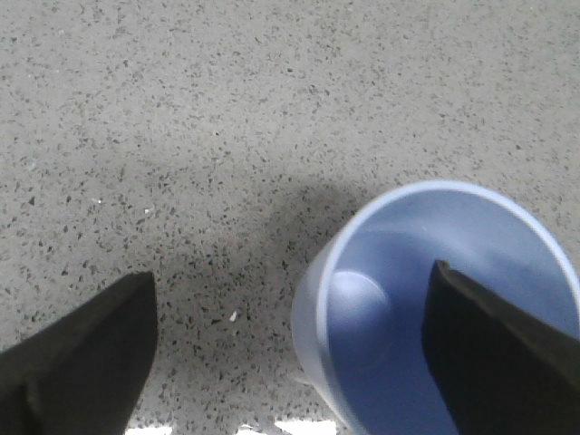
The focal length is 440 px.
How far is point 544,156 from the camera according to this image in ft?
0.863

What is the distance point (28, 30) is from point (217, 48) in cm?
9.6

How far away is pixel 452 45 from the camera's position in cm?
27.4

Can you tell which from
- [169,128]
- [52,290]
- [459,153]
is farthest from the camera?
[459,153]

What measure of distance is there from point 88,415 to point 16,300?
0.146 m

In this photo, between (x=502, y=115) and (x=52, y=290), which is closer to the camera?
(x=52, y=290)

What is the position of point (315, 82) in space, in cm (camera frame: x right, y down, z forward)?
(1.4, -6.5, 25.1)

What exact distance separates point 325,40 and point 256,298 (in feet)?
0.499

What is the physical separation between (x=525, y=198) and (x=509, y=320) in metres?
0.197

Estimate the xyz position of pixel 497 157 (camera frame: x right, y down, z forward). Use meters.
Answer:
(0.119, -0.023, 0.258)

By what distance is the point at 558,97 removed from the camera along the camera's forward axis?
27.7 cm

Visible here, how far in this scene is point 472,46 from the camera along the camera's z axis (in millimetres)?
277

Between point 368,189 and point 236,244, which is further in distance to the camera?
point 368,189

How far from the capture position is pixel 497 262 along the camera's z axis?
0.149m

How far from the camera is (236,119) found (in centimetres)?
23.6

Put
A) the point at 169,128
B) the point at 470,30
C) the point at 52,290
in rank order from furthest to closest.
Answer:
the point at 470,30, the point at 169,128, the point at 52,290

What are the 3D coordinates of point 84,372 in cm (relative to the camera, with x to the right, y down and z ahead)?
(-3.5, 2.9, 7.5)

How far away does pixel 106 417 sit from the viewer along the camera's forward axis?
0.271ft

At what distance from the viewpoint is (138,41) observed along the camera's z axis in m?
0.239

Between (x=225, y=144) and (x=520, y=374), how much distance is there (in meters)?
0.182

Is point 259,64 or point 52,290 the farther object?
point 259,64

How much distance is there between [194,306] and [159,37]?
144 mm

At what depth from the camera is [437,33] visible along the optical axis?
0.275 m
